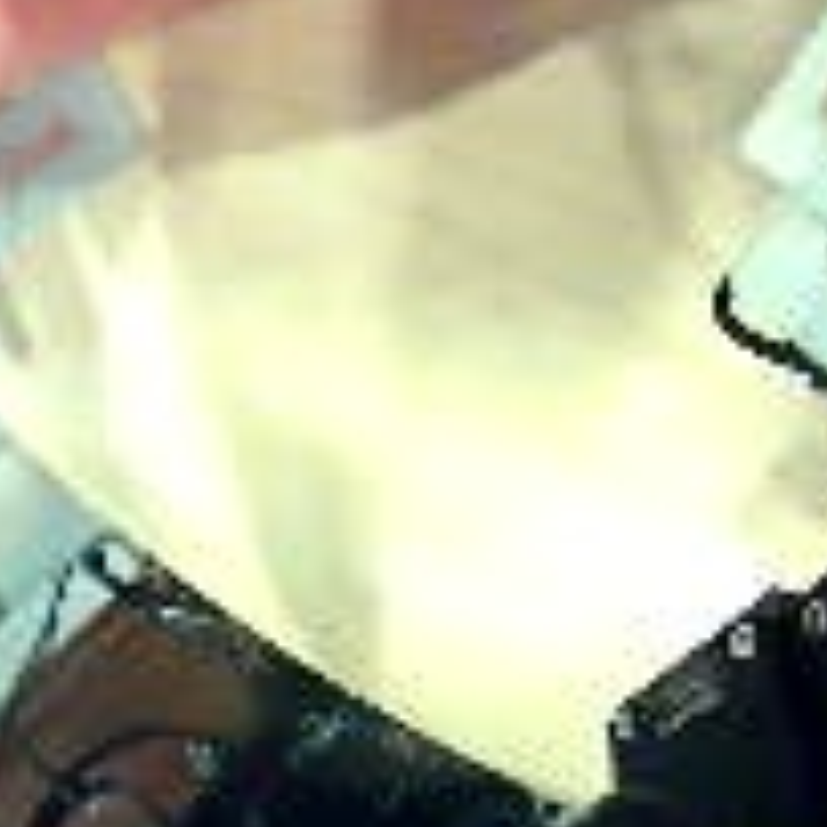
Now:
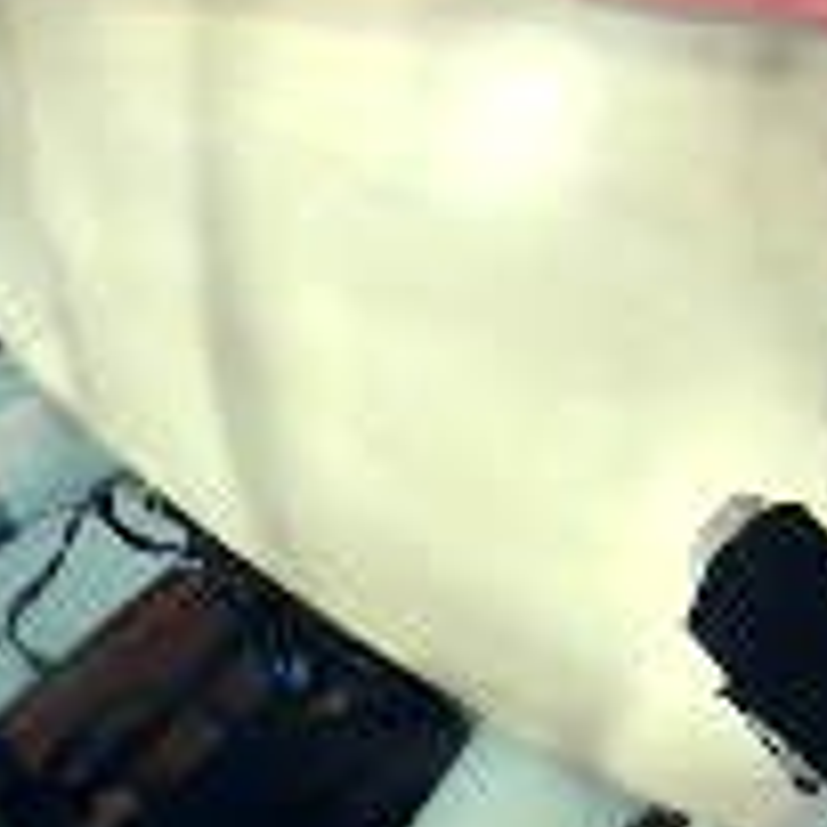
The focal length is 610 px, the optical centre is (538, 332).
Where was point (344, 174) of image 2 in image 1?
[582, 307]
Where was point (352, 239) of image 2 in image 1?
[576, 390]
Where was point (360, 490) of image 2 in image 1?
[504, 640]
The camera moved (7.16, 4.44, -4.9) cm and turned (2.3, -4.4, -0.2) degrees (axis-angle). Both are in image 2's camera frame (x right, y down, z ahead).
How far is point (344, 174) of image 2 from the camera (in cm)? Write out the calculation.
Match in image 1: (582, 307)
Lens distortion: small
With the camera's turn undone = (582, 307) rotated by (-2.3, 4.4, 0.2) degrees = (629, 332)
Disparity in x = 629 - 344 = 285 px
Pixels from centre = 629 - 538 = 91 px
Depth = (focal length * move right - pixels from centre * move ahead) / disparity = (610 * 7.16 - 91 * (-4.9)) / 285 = (4367.6 - (-445.9)) / 285 = 4813.5 / 285 = 16.9 cm
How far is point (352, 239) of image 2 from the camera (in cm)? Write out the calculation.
Match in image 1: (576, 390)
Lens distortion: small
With the camera's turn undone = (576, 390) rotated by (-2.3, 4.4, 0.2) degrees = (623, 416)
Disparity in x = 623 - 352 = 271 px
Pixels from centre = 623 - 538 = 85 px
Depth = (focal length * move right - pixels from centre * move ahead) / disparity = (610 * 7.16 - 85 * (-4.9)) / 271 = (4367.6 - (-416.5)) / 271 = 4784.1 / 271 = 17.7 cm
